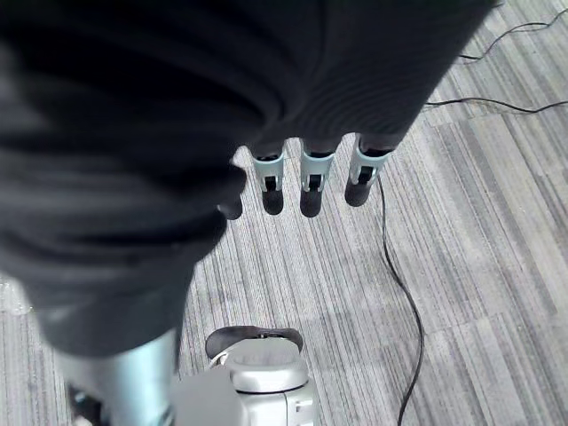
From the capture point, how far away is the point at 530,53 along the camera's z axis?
78.8 centimetres

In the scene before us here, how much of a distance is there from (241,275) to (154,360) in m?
0.534

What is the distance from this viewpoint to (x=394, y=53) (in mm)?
66

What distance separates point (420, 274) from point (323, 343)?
266 millimetres

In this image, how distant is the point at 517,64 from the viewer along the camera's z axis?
779 millimetres

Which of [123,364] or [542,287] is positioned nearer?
[123,364]

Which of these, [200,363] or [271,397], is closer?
[271,397]

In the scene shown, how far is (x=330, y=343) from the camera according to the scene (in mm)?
603

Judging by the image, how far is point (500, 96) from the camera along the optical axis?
0.750 meters

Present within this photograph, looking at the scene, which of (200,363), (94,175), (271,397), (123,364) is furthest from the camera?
(200,363)

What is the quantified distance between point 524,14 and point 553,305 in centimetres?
85.7

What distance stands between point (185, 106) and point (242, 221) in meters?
0.614

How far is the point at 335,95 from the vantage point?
7.8cm

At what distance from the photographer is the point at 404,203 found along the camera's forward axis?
674mm

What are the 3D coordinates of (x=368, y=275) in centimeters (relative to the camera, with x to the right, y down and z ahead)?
(22.3, 10.9, 63.5)

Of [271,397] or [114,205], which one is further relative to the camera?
[271,397]

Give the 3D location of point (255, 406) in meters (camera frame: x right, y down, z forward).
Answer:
(-0.014, 0.163, 0.256)

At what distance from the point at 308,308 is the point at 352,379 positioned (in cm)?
16.5

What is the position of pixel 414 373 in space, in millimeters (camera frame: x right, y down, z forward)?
(303, 305, 589)

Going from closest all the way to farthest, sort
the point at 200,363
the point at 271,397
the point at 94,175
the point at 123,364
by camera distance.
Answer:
the point at 94,175
the point at 123,364
the point at 271,397
the point at 200,363

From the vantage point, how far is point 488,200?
677 millimetres

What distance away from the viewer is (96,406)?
13.7 centimetres

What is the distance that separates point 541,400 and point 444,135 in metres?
0.626
